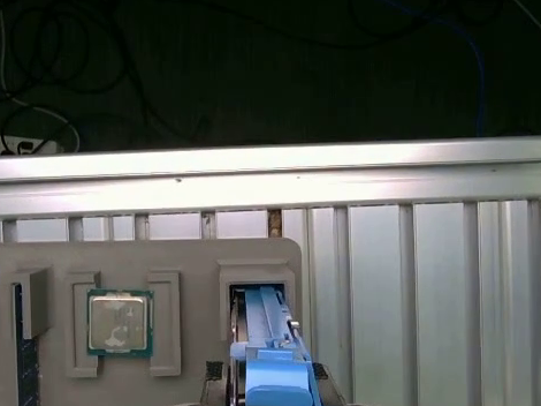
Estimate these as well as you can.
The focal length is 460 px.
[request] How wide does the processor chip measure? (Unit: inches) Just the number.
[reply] 1.4
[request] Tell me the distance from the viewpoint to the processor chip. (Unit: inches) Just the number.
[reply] 10.0
